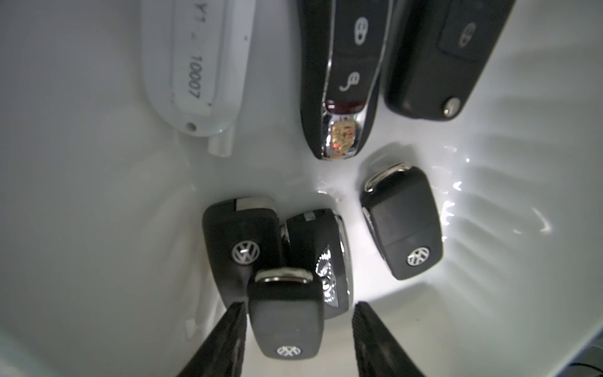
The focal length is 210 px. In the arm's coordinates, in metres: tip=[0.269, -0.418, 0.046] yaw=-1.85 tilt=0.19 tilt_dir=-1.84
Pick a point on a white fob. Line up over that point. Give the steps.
White fob: at (199, 65)
Where the gripper would land: (297, 311)
Gap right in the image ≈ -0.027 m
Gap up in the image ≈ 0.091 m
Image right, in the arm's axes = (cos(yaw), sin(yaw)) = (cos(-1.85), sin(-1.85)) = (-0.276, -0.961)
Image up, in the arm's axes = (-sin(yaw), cos(yaw)) = (0.961, -0.276)
Move = gap right × image right + gap up × image up = -0.027 × (-0.276, -0.961) + 0.091 × (0.961, -0.276) = (0.095, 0.001) m
New position = tip + move = (0.269, -0.418) + (0.095, 0.001) = (0.364, -0.417) m
Length of the move = √(0.095² + 0.001²) = 0.095 m
Lined up already (within 0.02 m)? 0.095 ≥ 0.02, so no
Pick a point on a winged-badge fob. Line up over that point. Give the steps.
Winged-badge fob: at (326, 257)
Where the gripper would land: (297, 311)
Gap right in the image ≈ 0.017 m
Gap up in the image ≈ 0.013 m
Image right, in the arm's axes = (cos(yaw), sin(yaw)) = (cos(-1.85), sin(-1.85)) = (-0.276, -0.961)
Image up, in the arm's axes = (-sin(yaw), cos(yaw)) = (0.961, -0.276)
Move = gap right × image right + gap up × image up = 0.017 × (-0.276, -0.961) + 0.013 × (0.961, -0.276) = (0.008, -0.020) m
New position = tip + move = (0.269, -0.418) + (0.008, -0.020) = (0.277, -0.438) m
Length of the move = √(0.008² + (-0.020)²) = 0.022 m
Lined up already (within 0.02 m)? 0.022 ≥ 0.02, so no
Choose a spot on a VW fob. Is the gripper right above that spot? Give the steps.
VW fob: at (241, 241)
Where the gripper would land: (297, 311)
Gap right in the image ≈ -0.022 m
Gap up in the image ≈ 0.027 m
Image right, in the arm's axes = (cos(yaw), sin(yaw)) = (cos(-1.85), sin(-1.85)) = (-0.276, -0.961)
Image up, in the arm's axes = (-sin(yaw), cos(yaw)) = (0.961, -0.276)
Move = gap right × image right + gap up × image up = -0.022 × (-0.276, -0.961) + 0.027 × (0.961, -0.276) = (0.032, 0.014) m
New position = tip + move = (0.269, -0.418) + (0.032, 0.014) = (0.301, -0.404) m
Length of the move = √(0.032² + 0.014²) = 0.035 m
Lined up (within 0.02 m)? 0.035 ≥ 0.02, so no
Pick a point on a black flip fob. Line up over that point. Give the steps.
Black flip fob: at (437, 58)
Where the gripper would land: (297, 311)
Gap right in the image ≈ 0.052 m
Gap up in the image ≈ 0.093 m
Image right, in the arm's axes = (cos(yaw), sin(yaw)) = (cos(-1.85), sin(-1.85)) = (-0.276, -0.961)
Image up, in the arm's axes = (-sin(yaw), cos(yaw)) = (0.961, -0.276)
Move = gap right × image right + gap up × image up = 0.052 × (-0.276, -0.961) + 0.093 × (0.961, -0.276) = (0.075, -0.076) m
New position = tip + move = (0.269, -0.418) + (0.075, -0.076) = (0.344, -0.494) m
Length of the move = √(0.075² + (-0.076)²) = 0.107 m
Lined up already (within 0.02 m)? 0.107 ≥ 0.02, so no
